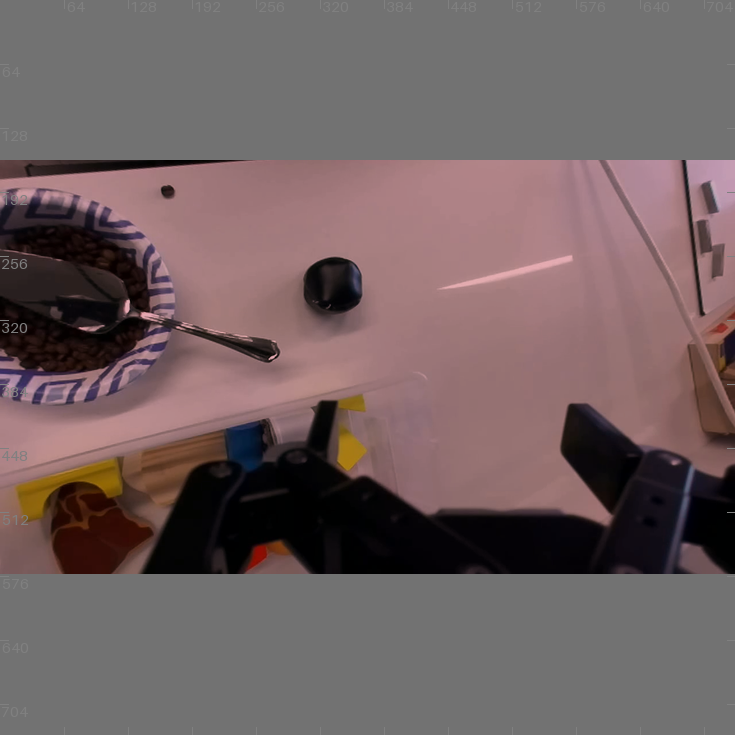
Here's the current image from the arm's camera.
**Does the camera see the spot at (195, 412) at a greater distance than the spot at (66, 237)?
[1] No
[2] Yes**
2

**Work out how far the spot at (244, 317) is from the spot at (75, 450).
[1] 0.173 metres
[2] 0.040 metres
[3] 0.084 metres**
1

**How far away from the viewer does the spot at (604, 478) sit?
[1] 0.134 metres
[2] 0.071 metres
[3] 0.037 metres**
1

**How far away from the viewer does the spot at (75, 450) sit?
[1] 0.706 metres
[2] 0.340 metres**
2

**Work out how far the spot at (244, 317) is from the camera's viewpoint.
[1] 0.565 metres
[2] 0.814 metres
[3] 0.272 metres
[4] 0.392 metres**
4

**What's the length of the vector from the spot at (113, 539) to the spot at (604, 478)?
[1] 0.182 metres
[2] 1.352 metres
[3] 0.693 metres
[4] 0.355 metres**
4

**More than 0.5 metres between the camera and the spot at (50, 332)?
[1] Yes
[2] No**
2

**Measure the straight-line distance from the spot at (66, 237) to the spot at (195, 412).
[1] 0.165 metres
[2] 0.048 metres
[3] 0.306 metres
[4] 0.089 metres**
1

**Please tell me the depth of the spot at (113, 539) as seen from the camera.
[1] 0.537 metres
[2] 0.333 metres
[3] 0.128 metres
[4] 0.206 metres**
2

